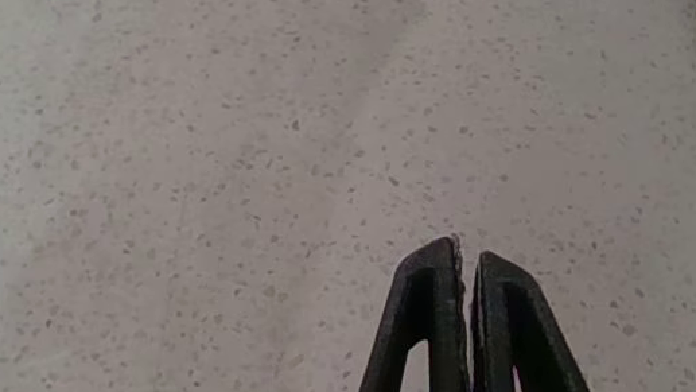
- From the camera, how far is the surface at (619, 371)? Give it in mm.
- Around 291 mm.
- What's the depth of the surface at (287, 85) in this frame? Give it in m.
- Around 0.375 m.
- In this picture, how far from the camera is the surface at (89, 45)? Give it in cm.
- Around 39.6 cm.
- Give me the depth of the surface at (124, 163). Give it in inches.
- Around 13.9 in.
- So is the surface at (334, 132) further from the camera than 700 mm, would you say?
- Nope.
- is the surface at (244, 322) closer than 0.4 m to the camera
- Yep.
